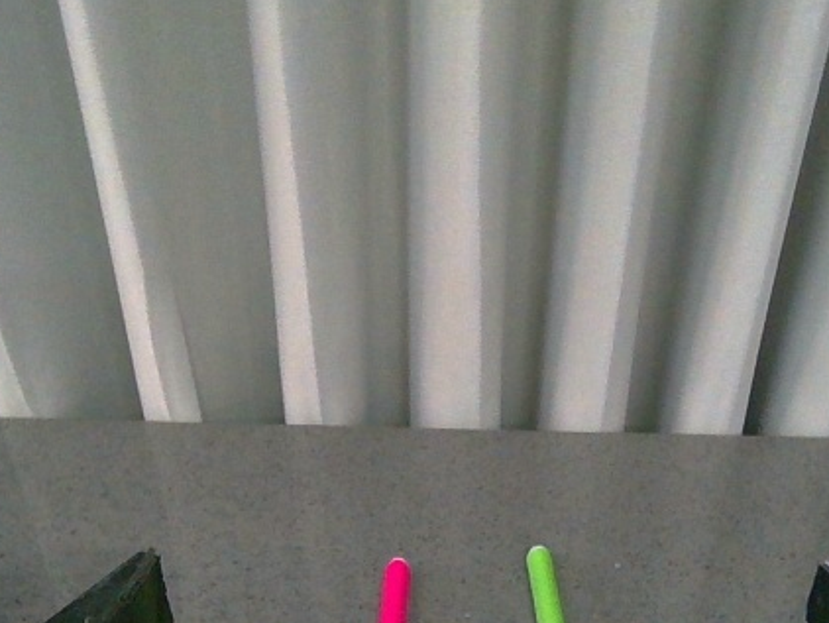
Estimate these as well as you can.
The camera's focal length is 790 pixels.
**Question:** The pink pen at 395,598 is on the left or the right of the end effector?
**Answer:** left

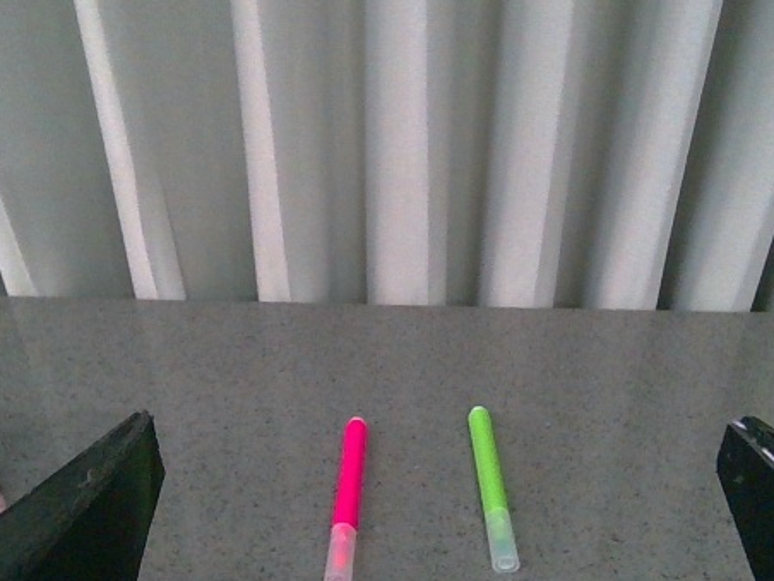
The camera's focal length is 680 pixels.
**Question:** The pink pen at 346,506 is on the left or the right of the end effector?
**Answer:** left

